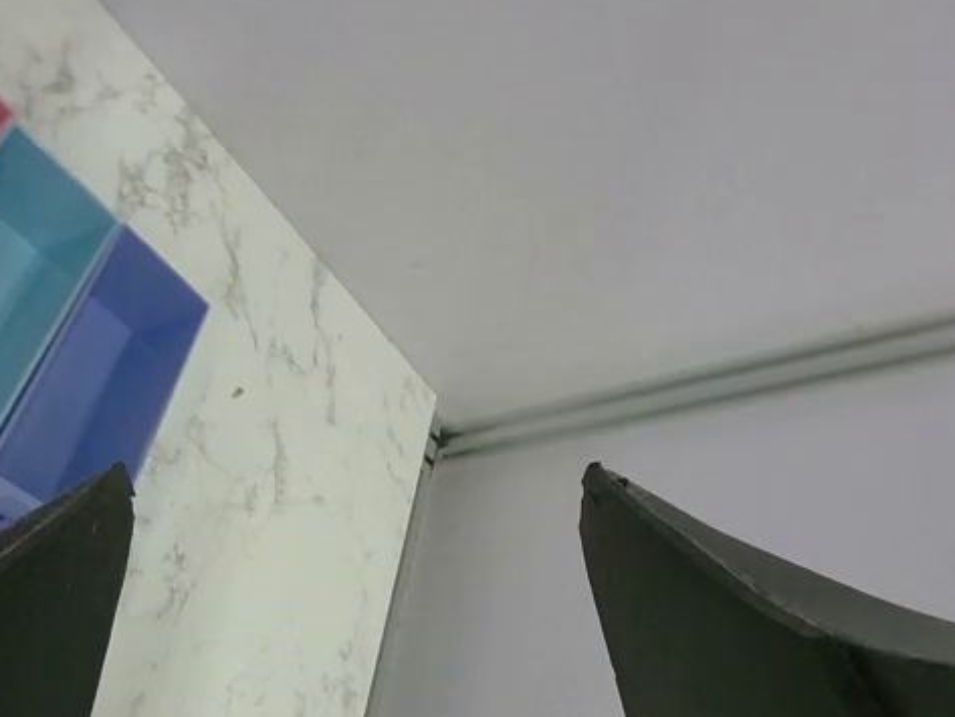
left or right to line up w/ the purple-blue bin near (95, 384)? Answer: left
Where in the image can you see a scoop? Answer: not in the image
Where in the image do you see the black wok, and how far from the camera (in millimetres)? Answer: no black wok visible
